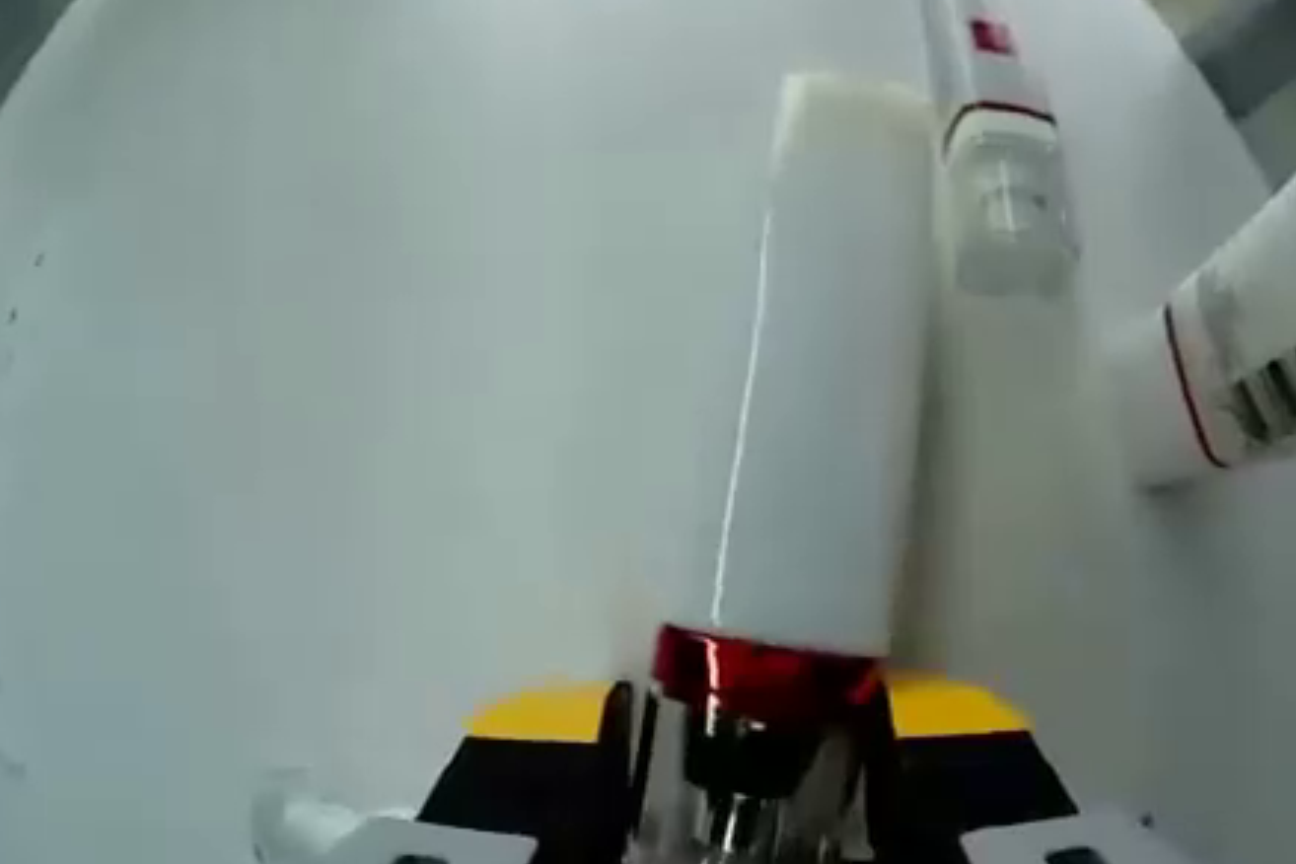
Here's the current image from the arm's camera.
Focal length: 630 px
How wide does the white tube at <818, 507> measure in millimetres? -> Around 31mm
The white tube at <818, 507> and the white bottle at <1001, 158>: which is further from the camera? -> The white bottle
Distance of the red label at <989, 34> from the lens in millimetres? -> Around 140mm
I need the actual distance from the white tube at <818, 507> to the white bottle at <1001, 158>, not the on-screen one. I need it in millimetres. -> Around 99mm
